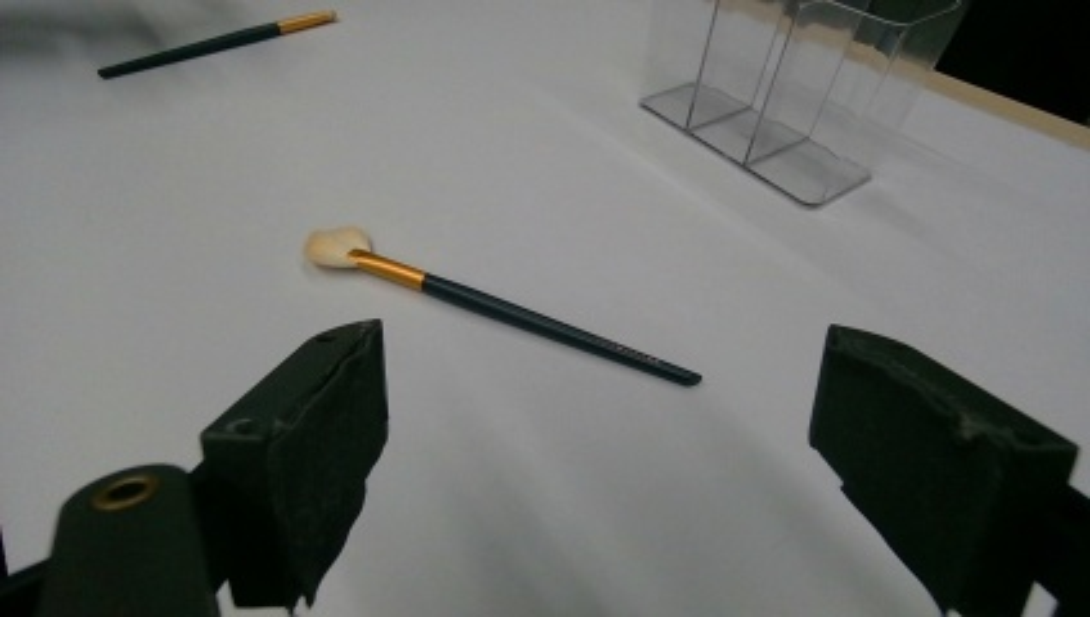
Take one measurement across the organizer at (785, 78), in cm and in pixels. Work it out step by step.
Real size ≈ 13.6 cm
Edge pixels: (641, 102), (911, 102)
Size in pixels = 911 - 641 = 270 px
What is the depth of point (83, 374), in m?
0.191
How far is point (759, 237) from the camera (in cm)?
25.0
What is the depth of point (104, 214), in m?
0.251
